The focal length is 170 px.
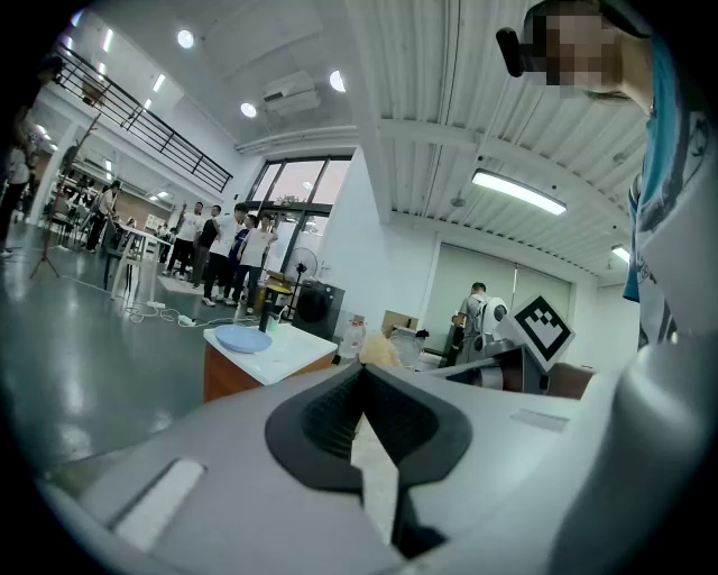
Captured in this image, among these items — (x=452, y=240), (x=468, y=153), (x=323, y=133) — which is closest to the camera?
(x=468, y=153)

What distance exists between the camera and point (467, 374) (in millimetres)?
124

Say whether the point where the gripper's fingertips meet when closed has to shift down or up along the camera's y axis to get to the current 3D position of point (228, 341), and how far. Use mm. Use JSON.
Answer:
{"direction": "down", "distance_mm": 177}

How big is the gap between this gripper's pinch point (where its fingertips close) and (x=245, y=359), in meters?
0.609

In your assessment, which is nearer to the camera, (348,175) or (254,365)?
(254,365)

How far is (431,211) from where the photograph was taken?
2747 mm

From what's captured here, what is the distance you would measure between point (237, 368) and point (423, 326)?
9.396 feet

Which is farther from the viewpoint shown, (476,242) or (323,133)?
(323,133)

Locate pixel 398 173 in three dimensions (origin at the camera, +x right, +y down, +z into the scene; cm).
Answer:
(50.7, -152.2, 205.2)

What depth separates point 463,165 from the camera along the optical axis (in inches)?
59.41

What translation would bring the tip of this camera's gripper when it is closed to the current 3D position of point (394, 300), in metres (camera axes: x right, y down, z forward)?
(0.576, 0.230, 2.880)

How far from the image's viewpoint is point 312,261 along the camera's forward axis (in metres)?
3.396

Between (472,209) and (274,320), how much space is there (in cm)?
296.3

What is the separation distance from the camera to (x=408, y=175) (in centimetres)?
204.2

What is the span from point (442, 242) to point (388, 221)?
1.115 m

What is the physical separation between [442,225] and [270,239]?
121.19 inches

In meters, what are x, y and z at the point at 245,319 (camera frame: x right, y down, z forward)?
(-1.670, 0.502, 2.127)

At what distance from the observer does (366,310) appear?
3.069 m

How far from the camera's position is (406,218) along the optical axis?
305.4cm

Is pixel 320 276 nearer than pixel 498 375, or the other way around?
pixel 498 375

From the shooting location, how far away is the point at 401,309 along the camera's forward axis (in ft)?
9.663

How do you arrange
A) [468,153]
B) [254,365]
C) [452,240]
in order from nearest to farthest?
[254,365] → [468,153] → [452,240]

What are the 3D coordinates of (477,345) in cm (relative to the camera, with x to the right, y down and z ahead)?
(13.5, 7.1, 17.0)

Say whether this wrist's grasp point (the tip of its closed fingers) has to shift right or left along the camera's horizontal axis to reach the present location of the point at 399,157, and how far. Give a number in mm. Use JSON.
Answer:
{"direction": "right", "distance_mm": 458}

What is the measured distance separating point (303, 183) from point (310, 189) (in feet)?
1.170

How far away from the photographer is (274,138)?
3.715 metres

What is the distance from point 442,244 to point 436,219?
0.487m
